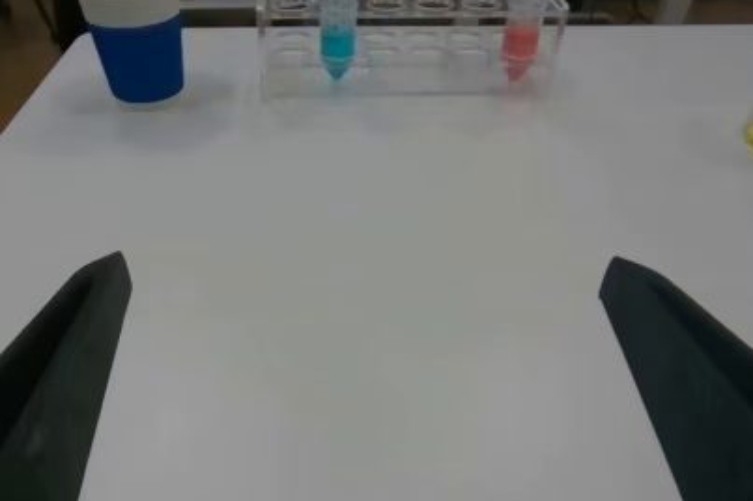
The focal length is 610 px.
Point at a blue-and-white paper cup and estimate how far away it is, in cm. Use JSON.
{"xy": [118, 27], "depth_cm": 42.9}
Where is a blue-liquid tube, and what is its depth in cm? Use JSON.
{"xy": [335, 42], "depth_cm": 47.3}
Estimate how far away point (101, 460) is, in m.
0.253
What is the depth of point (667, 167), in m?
0.421
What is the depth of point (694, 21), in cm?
264.6
